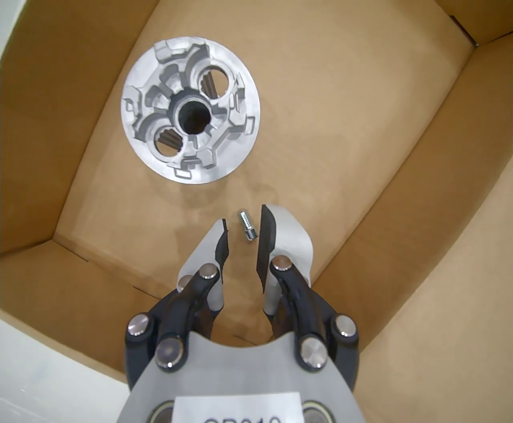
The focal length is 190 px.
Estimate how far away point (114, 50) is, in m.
0.100
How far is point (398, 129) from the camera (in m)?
0.132
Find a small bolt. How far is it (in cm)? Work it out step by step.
Position in the image: (247, 229)
Edges: (240, 210), (253, 239)
Apparent span = √((253 − 240)² + (239 − 210)²) = 32 px
Actual span ≈ 2.3 cm
Distance from the camera = focal length × actual span ÷ apparent span = 190 × 2.3 ÷ 32 = 13.7 cm
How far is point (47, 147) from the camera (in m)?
0.099
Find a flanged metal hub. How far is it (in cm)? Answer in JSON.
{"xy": [189, 119], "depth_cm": 8.3}
